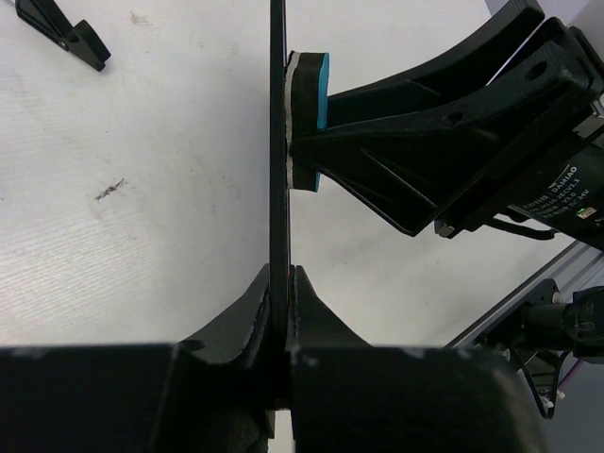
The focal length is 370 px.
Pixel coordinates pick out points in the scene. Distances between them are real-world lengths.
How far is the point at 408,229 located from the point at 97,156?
25.9 centimetres

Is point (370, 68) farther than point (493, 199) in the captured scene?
Yes

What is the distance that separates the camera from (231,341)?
76 millimetres

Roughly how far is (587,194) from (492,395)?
0.18 m

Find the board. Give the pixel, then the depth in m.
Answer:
[276,142], 0.130 m

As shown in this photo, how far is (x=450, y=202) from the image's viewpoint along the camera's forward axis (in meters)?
0.17

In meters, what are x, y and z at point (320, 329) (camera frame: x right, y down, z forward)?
(0.005, 0.022, 0.083)

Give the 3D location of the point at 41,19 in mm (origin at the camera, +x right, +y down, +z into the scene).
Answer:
(-204, -167, 289)

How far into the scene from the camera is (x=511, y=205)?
0.18 metres

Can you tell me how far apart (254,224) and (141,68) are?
0.580 feet

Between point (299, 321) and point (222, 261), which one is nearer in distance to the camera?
point (299, 321)

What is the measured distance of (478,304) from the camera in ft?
1.61

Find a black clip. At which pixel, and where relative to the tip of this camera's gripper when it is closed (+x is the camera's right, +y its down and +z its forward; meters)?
(61,34), offset (-0.186, -0.175, 0.145)

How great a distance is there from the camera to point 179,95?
35.1cm

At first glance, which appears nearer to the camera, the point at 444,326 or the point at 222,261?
the point at 222,261

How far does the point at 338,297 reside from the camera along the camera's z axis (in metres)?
0.39

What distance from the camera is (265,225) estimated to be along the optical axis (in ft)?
1.20

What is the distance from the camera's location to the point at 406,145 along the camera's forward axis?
168 millimetres

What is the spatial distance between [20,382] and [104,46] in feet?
1.14
